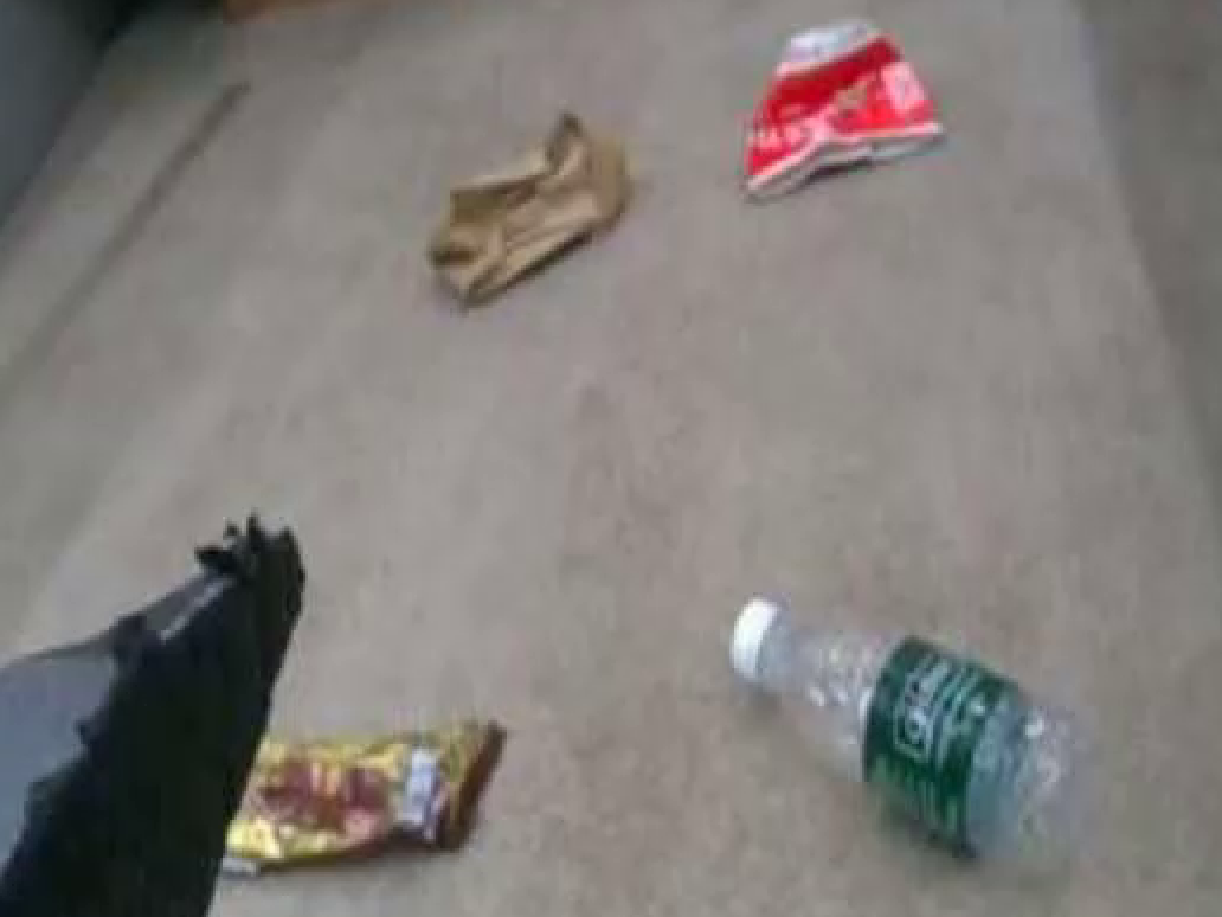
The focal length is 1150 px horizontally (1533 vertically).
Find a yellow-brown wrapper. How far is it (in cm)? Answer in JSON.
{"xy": [358, 790], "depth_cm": 62.5}
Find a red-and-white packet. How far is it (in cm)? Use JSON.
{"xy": [841, 107], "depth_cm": 97.2}
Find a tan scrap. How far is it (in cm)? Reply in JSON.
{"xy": [529, 207], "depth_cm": 95.5}
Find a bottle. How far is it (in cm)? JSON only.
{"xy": [927, 747], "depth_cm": 51.0}
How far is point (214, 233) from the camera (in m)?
1.150
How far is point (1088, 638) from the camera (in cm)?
60.0
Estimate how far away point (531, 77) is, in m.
1.229
